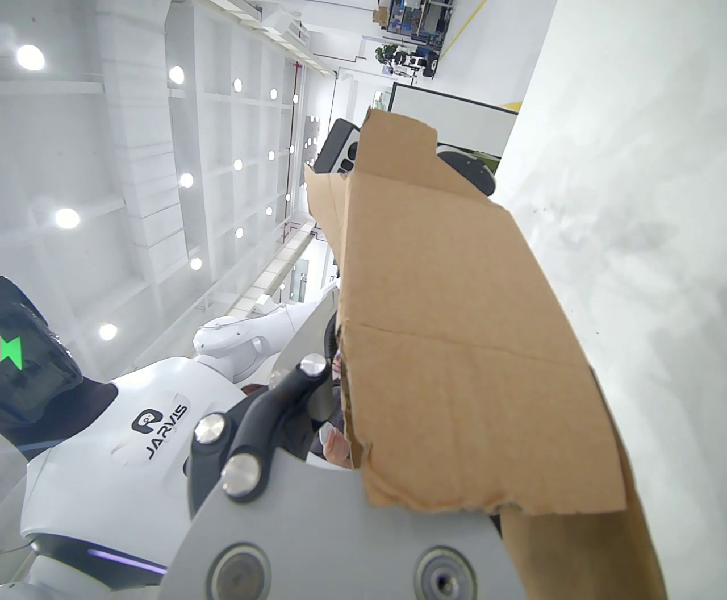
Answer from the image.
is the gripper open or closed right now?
I can't tell for sure, because the cardboard hides the ends of the gripper's jaws.
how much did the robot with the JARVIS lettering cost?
Can't tell its price from a photo.
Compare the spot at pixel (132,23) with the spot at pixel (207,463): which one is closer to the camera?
The spot at pixel (207,463)
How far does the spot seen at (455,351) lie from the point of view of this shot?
0.07 m
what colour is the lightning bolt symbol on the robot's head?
The lightning bolt symbol is green.
